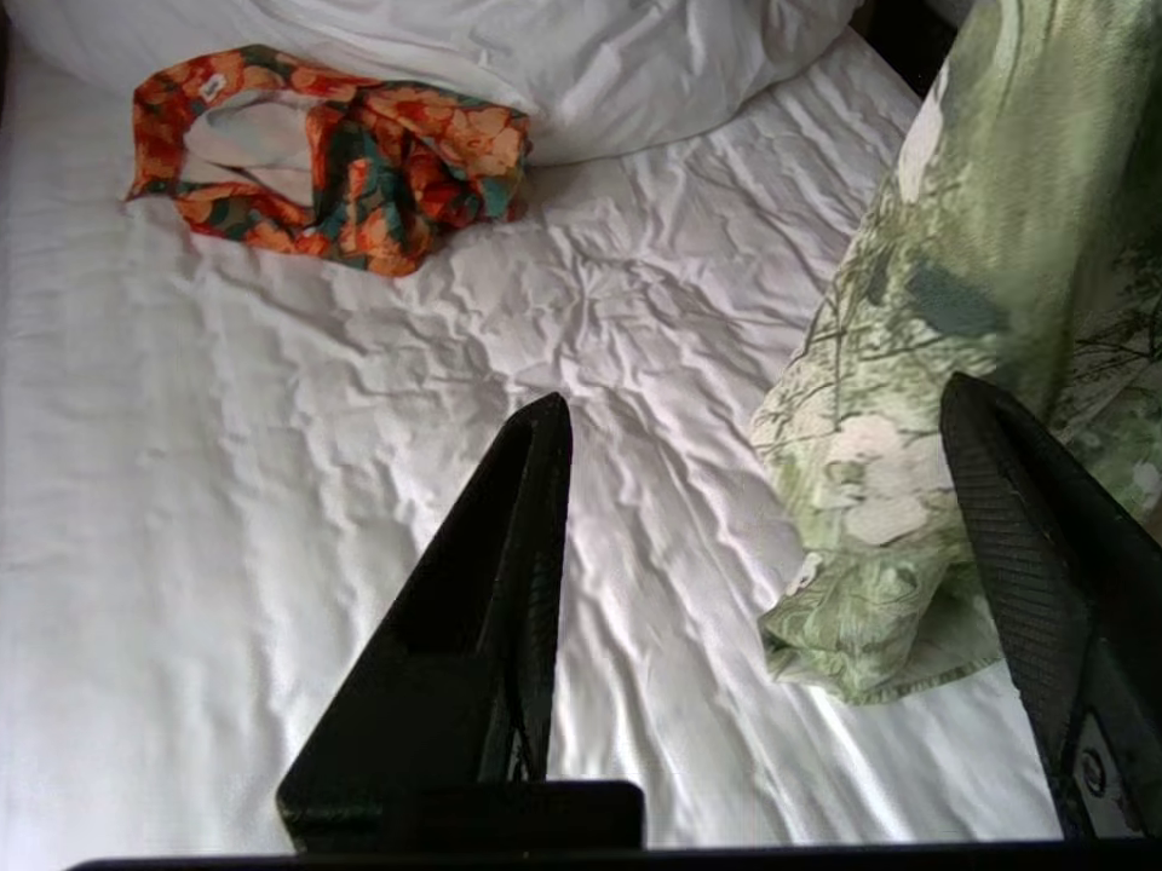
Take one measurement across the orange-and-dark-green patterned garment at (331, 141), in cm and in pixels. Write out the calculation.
Physical size ~ 20.2 cm
Edge pixels: (304, 253), (347, 75)
Size in pixels = sqrt((347 - 304)**2 + (253 - 75)**2) = 183 px
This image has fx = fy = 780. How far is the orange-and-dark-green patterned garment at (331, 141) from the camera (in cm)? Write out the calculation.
Distance = focal length * physical size / size in pixels = 780 * 20.2 / 183 = 86.1 cm
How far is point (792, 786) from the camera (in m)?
0.564
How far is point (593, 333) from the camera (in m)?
0.818
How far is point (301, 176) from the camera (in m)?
0.843
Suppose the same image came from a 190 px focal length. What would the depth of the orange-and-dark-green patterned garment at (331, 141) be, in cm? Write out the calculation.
Distance = focal length * physical size / size in pixels = 190 * 20.2 / 183 = 21.0 cm
